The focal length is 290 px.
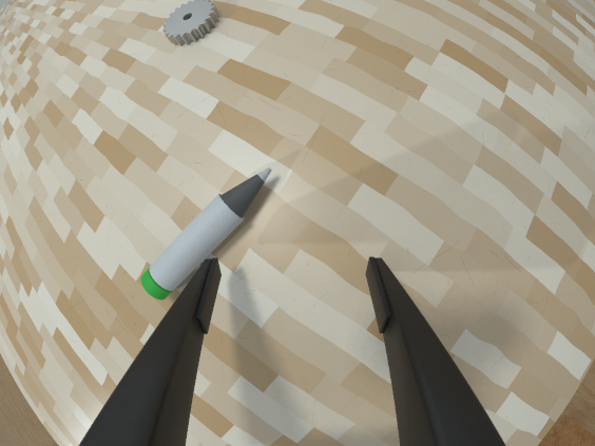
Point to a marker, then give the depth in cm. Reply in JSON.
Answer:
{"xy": [200, 237], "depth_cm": 12.8}

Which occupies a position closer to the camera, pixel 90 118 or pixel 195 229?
pixel 195 229

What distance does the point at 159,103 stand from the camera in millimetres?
163

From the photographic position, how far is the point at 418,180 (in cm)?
13.4

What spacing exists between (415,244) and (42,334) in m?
0.275

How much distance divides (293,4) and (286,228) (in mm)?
154

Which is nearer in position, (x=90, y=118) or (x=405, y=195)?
(x=405, y=195)

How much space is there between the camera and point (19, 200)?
18.0cm

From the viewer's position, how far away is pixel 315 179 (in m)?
0.141

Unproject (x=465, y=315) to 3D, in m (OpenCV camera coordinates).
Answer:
(0.083, 0.046, 0.121)

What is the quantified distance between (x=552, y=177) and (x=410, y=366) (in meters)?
0.141

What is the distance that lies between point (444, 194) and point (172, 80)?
17.9 centimetres

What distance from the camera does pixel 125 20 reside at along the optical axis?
188mm

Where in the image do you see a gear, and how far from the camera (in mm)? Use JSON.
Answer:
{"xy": [193, 26], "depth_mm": 157}

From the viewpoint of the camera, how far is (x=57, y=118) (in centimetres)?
18.3

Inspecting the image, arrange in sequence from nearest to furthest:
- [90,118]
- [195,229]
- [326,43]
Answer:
[195,229] → [326,43] → [90,118]

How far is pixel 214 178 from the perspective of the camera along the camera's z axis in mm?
149

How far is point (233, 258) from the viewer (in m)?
0.142

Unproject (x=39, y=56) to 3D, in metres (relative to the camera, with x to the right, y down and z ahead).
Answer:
(-0.322, -0.209, 0.215)
